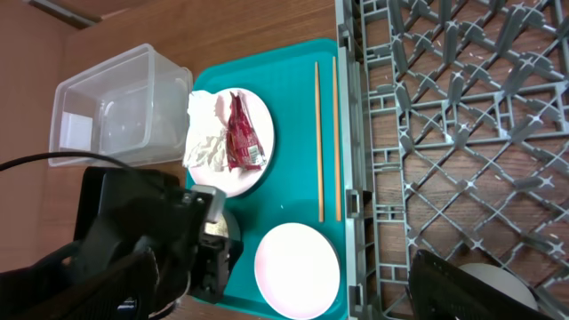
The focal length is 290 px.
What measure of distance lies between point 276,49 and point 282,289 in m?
0.37

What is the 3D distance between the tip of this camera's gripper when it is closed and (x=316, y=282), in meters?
0.32

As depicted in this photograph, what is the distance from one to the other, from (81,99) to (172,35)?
268mm

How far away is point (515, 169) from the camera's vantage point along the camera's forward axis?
1.008ft

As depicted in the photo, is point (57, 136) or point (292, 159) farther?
point (57, 136)

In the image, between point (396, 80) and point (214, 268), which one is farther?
point (396, 80)

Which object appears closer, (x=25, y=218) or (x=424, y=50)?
(x=424, y=50)

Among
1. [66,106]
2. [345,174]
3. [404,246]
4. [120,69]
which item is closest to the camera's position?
[345,174]

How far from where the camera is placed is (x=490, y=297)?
0.207ft

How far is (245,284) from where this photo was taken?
0.45 metres

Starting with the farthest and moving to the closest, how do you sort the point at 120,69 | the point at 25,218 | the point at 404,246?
1. the point at 25,218
2. the point at 120,69
3. the point at 404,246

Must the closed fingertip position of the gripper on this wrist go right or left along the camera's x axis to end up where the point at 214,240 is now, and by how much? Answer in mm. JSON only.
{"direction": "left", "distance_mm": 77}

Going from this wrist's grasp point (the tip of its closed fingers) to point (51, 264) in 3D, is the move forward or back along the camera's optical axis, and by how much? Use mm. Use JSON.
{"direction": "forward", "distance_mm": 137}

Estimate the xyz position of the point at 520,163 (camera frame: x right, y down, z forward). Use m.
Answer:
(0.256, 0.004, 0.306)

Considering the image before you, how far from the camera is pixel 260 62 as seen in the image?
0.49m

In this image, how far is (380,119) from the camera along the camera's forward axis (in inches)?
15.17

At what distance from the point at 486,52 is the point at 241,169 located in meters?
0.37

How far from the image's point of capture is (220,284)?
0.32 metres

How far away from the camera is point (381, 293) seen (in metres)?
0.35

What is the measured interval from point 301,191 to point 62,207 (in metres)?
0.69

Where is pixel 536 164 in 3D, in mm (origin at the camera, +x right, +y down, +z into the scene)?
(266, 5, 298)

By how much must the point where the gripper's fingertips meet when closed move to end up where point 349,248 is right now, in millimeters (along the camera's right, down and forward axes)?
(68, 55, 194)

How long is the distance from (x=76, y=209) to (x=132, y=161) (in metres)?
0.29

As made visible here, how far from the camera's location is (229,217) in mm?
455

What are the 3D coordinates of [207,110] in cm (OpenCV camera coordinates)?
(-12.8, -8.4, 50.0)

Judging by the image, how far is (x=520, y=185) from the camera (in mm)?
298

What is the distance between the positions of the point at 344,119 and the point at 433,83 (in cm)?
13.1
